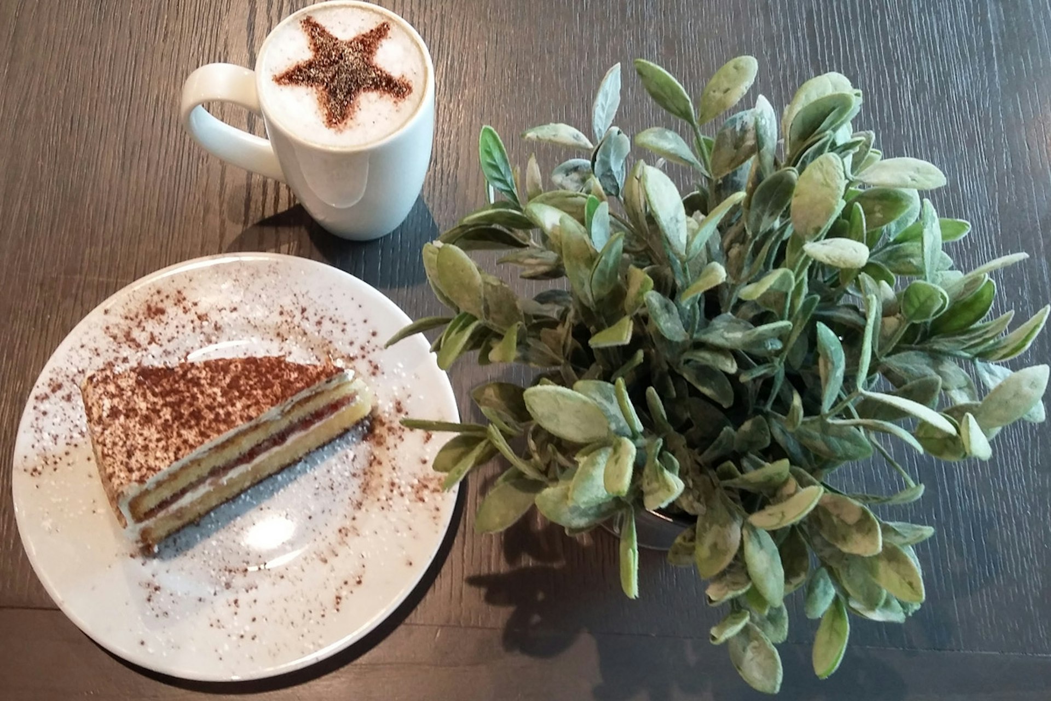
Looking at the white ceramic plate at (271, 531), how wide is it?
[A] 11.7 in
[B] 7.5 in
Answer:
B
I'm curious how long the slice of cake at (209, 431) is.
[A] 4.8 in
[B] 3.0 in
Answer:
A
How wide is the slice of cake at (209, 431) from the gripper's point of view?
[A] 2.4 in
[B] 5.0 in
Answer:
A
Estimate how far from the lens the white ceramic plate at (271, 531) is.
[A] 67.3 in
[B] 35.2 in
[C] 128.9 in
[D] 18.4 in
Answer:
D
